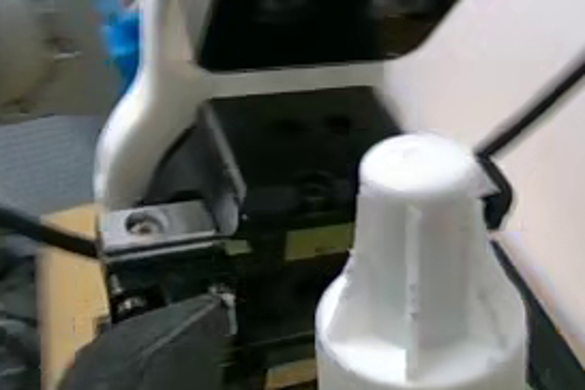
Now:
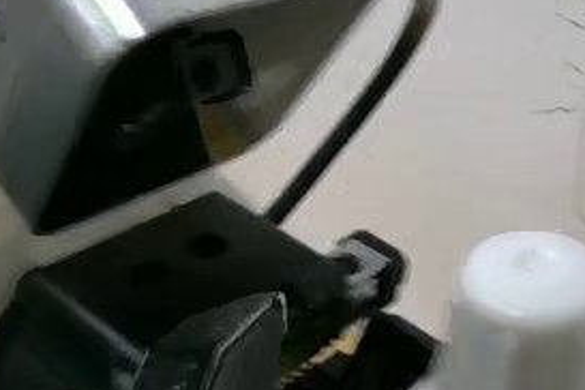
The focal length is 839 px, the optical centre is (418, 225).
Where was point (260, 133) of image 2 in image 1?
moved
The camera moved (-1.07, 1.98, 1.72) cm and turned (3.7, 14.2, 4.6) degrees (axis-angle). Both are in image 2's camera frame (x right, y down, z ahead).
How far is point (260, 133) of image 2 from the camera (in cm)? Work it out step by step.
Same point in image 1: it moved, so can't triangulate
Estimated depth: about 13.5 cm
